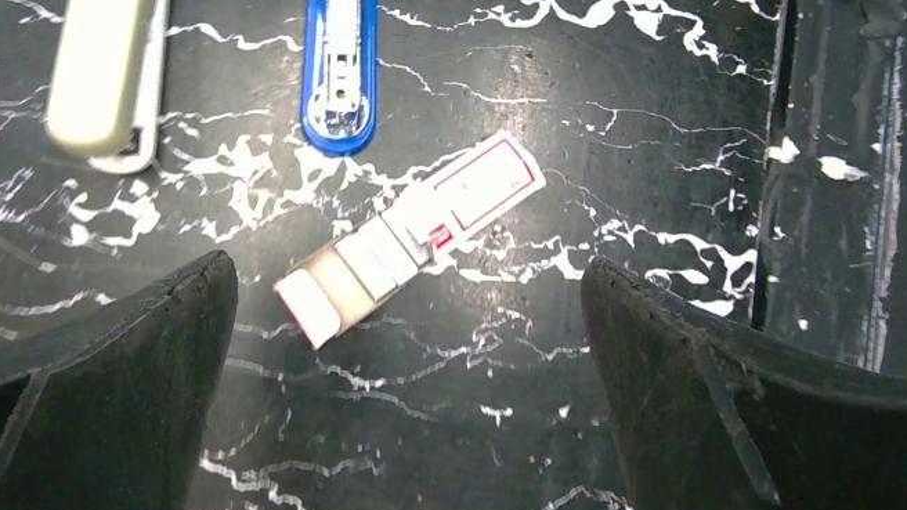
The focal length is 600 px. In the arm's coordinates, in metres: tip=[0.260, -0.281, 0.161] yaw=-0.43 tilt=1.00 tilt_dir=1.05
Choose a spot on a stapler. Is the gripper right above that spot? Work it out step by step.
Stapler: at (340, 8)
Where the gripper would land: (366, 263)
Offset right in the picture ≈ -0.015 m
Offset up in the picture ≈ 0.115 m
Picture right, in the arm's axes = (cos(yaw), sin(yaw)) = (cos(-0.43), sin(-0.43)) = (0.909, -0.417)
Picture up, in the arm's axes = (-sin(yaw), cos(yaw)) = (0.417, 0.909)
Move = offset right × picture right + offset up × picture up = -0.015 × (0.909, -0.417) + 0.115 × (0.417, 0.909) = (0.034, 0.111) m
Target = tip + move = (0.260, -0.281) + (0.034, 0.111) = (0.294, -0.170) m
Length of the move = √(0.034² + 0.111²) = 0.116 m
Lined up (within 0.02 m)? 0.116 ≥ 0.02, so no
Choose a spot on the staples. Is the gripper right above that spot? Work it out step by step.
Staples: at (415, 237)
Where the gripper would land: (366, 263)
Offset right in the picture ≈ 0.022 m
Offset up in the picture ≈ 0.012 m
Picture right, in the arm's axes = (cos(yaw), sin(yaw)) = (cos(-0.43), sin(-0.43)) = (0.909, -0.417)
Picture up, in the arm's axes = (-sin(yaw), cos(yaw)) = (0.417, 0.909)
Move = offset right × picture right + offset up × picture up = 0.022 × (0.909, -0.417) + 0.012 × (0.417, 0.909) = (0.025, 0.002) m
Target = tip + move = (0.260, -0.281) + (0.025, 0.002) = (0.285, -0.279) m
Length of the move = √(0.025² + 0.002²) = 0.025 m
Lined up (within 0.02 m)? 0.025 ≥ 0.02, so no
